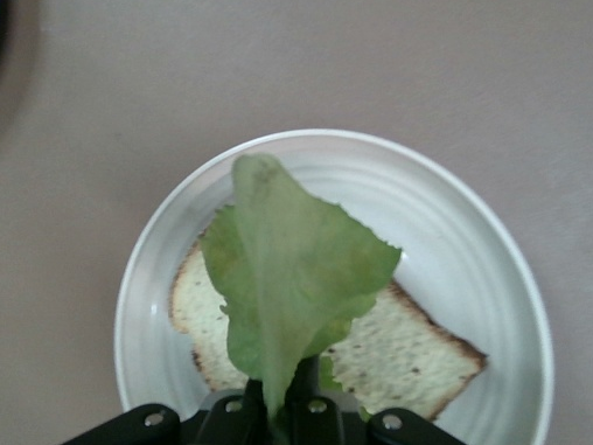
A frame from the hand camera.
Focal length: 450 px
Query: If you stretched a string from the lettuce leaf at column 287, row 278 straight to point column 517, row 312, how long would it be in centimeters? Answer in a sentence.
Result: A straight line from the lettuce leaf at column 287, row 278 to point column 517, row 312 would be 11.0 centimeters long.
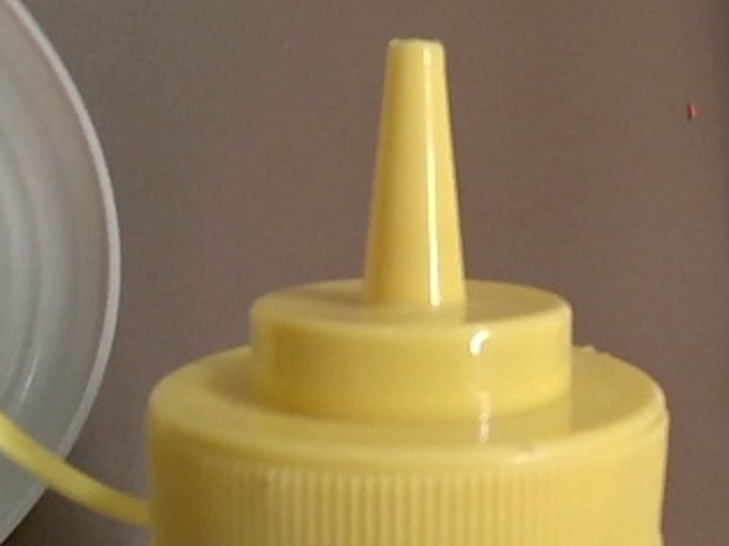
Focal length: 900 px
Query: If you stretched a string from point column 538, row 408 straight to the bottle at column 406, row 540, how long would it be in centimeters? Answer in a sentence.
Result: A straight line from point column 538, row 408 to the bottle at column 406, row 540 would be 2.1 centimeters long.
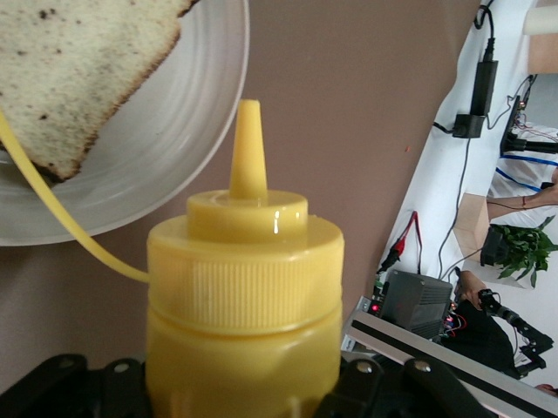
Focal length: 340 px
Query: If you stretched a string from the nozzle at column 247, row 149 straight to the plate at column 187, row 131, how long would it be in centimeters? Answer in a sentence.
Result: A straight line from the nozzle at column 247, row 149 to the plate at column 187, row 131 would be 10.8 centimeters long.
